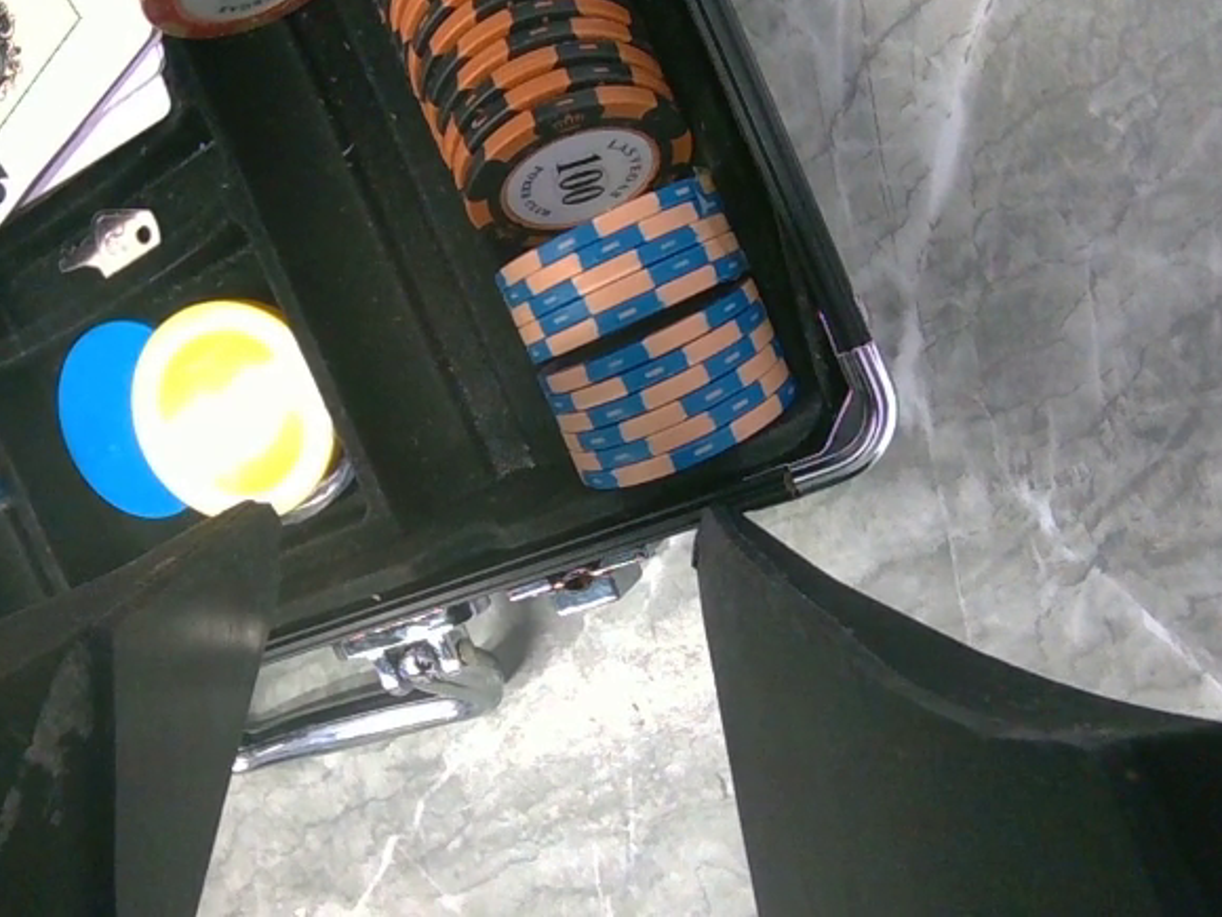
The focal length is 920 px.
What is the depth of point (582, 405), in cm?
14.5
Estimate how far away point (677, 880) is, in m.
0.210
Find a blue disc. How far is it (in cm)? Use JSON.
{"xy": [108, 348], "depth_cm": 22.1}
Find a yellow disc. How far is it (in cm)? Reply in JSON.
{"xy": [224, 399], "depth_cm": 20.0}
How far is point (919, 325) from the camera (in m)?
0.167
